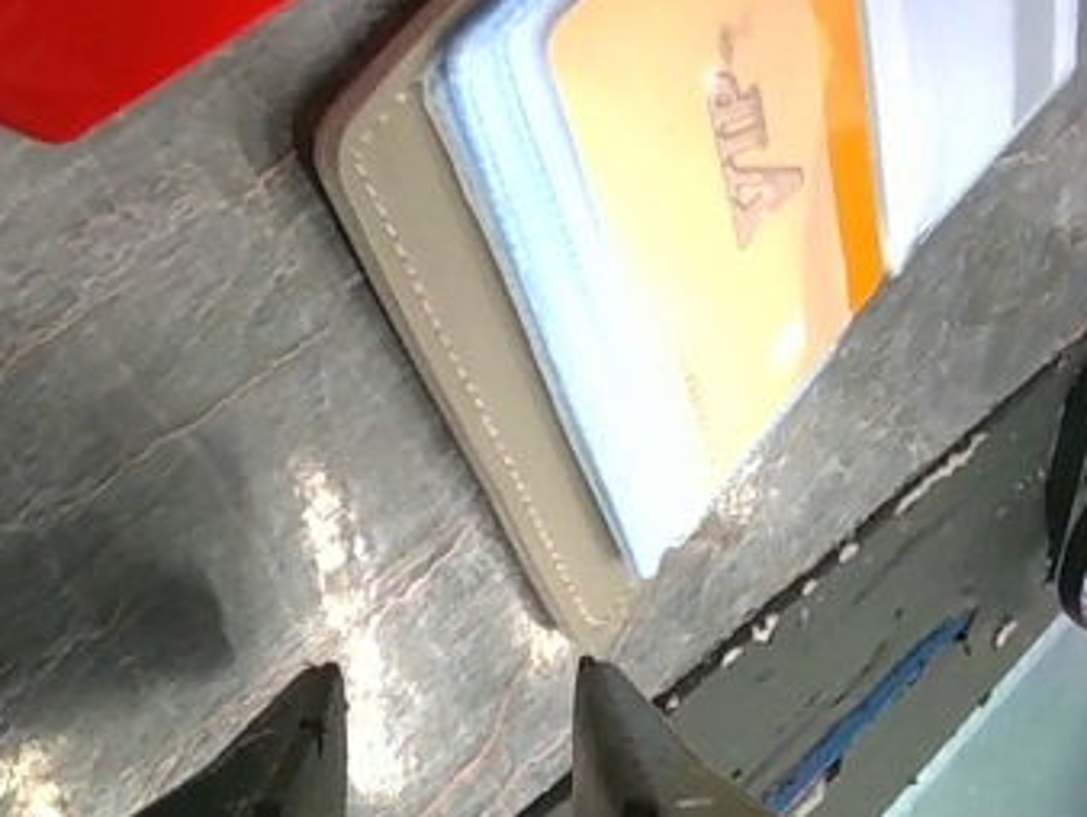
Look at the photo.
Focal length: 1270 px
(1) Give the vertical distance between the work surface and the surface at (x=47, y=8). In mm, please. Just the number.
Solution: 40
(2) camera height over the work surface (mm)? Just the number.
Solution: 104
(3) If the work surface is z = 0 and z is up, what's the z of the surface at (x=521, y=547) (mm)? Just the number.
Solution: 0
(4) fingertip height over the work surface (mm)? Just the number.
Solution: 21
